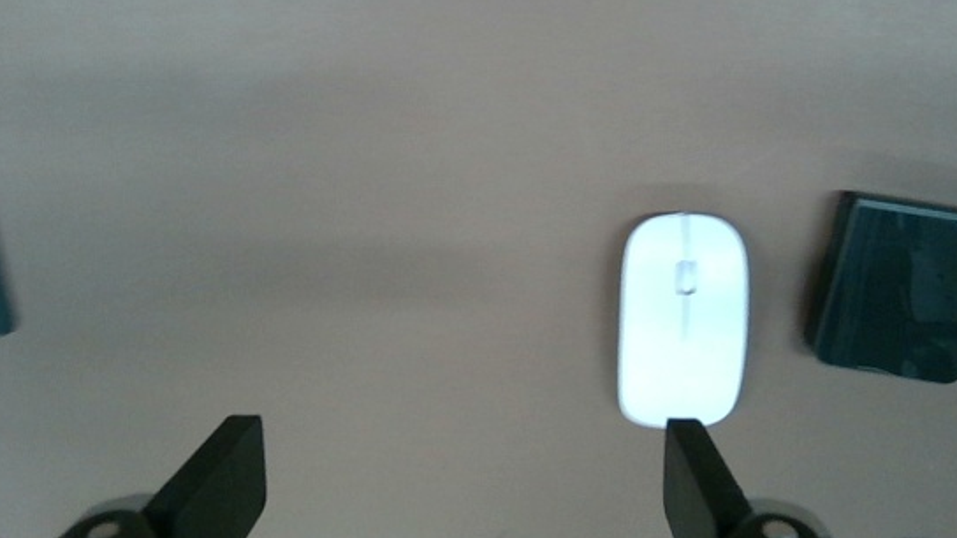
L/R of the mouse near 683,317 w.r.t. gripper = Right
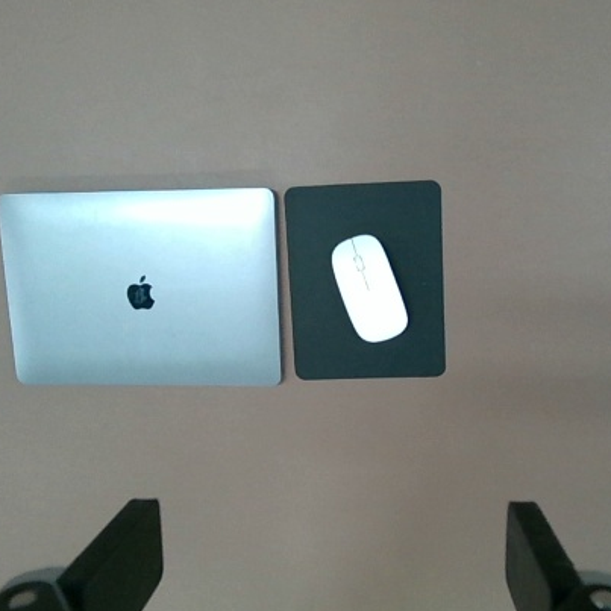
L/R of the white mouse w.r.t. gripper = Right
